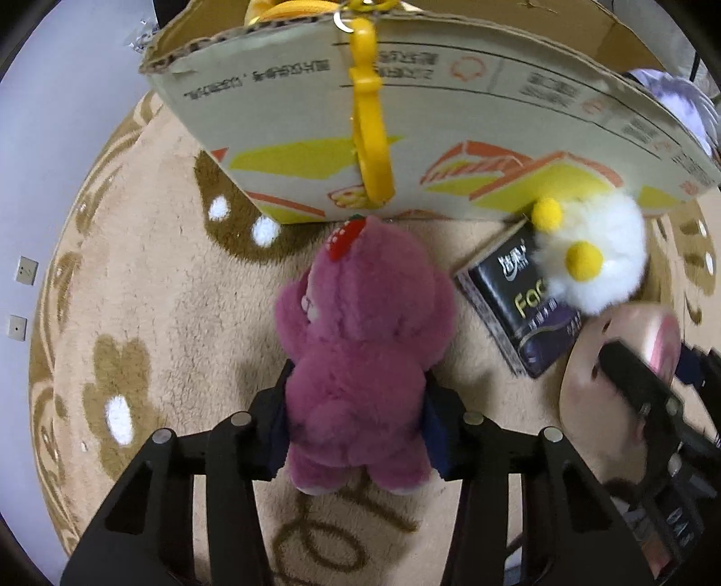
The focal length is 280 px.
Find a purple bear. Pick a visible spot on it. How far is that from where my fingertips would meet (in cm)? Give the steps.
Where the fingertips would meet: at (356, 367), depth ≈ 13.1 cm
Purple bear: at (360, 325), depth ≈ 9.1 cm
Ahead = object depth - fingertip depth = 9.1 - 13.1 = -4.0 cm
Right of the fingertips ≈ 0.2 cm
Down from the fingertips ≈ -2.5 cm
Distance = sqrt(ahead^2 + right^2 + down^2) = sqrt((-4.0)^2 + 0.2^2 + (-2.5)^2) = 4.7 cm
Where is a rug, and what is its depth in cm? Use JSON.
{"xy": [157, 293], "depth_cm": 14.1}
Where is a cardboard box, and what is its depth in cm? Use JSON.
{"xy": [450, 135], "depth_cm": 6.7}
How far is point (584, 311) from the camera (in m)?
0.091
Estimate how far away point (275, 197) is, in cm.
10.8
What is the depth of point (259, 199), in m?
0.109
